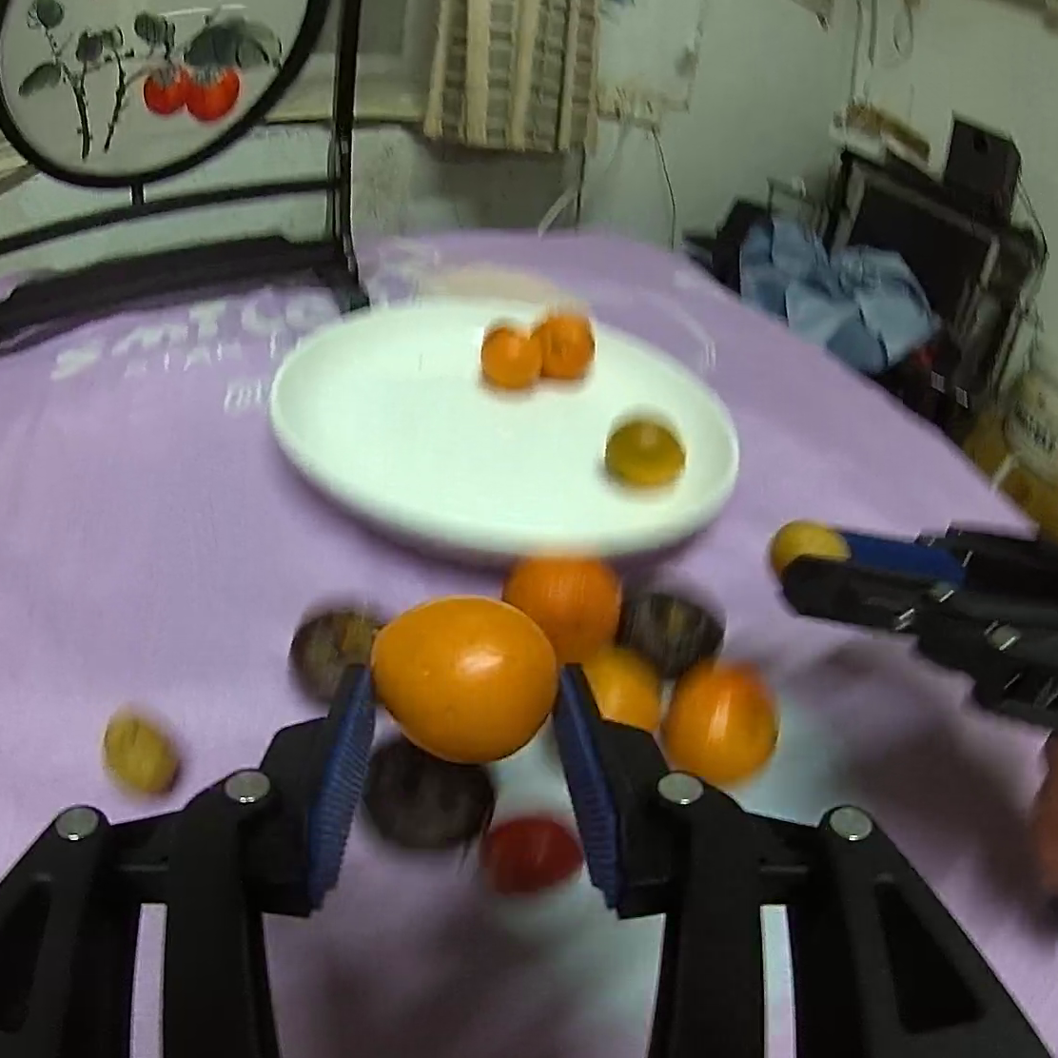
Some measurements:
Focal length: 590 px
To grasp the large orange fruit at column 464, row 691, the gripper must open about 34 millimetres.
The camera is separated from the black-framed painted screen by 299 millimetres.
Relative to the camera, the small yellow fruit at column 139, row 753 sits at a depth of 150 millimetres.
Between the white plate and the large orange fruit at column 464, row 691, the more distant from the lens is the white plate.
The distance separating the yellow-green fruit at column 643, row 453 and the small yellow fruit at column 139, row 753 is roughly 249 millimetres.
